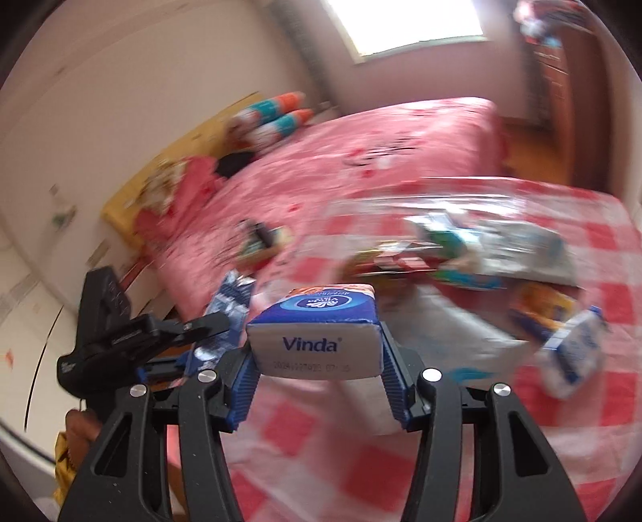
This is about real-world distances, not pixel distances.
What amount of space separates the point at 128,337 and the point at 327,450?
0.659 feet

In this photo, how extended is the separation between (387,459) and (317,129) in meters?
2.024

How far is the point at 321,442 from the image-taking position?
0.655 feet

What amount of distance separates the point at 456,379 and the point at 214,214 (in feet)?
4.636

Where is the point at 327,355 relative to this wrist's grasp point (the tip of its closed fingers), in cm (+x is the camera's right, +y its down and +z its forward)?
(0.0, -0.3, -4.2)

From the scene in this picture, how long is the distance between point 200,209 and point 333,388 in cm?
165.1

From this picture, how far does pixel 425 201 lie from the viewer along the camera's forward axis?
0.388m

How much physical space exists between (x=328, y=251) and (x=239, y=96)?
2532 millimetres

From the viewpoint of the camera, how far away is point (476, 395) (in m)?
0.064

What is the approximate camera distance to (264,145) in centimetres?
181.6

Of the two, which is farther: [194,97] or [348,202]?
[194,97]

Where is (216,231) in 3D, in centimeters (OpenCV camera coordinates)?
(-50.2, -16.4, 107.8)

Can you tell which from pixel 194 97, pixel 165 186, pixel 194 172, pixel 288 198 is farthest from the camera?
pixel 194 97

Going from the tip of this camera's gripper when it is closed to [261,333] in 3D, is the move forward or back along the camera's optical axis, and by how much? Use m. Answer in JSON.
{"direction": "back", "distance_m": 0.038}

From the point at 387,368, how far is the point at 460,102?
1539 millimetres

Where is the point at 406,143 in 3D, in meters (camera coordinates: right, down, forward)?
(0.314, -0.463, 0.815)

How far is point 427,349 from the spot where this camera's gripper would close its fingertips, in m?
0.120

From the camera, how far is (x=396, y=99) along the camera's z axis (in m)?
2.135

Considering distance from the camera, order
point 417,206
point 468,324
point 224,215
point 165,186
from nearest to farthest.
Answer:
1. point 468,324
2. point 417,206
3. point 224,215
4. point 165,186

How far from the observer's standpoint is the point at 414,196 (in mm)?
411

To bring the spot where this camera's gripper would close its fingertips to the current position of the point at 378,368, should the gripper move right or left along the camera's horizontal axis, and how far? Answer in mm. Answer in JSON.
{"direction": "right", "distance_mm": 19}

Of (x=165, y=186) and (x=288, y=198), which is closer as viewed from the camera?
(x=288, y=198)

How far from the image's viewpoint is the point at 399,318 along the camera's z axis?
237mm

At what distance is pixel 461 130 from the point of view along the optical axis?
73.8 centimetres

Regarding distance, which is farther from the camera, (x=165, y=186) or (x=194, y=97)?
(x=194, y=97)

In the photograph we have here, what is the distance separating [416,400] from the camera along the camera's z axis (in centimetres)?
6.4

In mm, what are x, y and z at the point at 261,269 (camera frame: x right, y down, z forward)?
(-172, 9, 664)
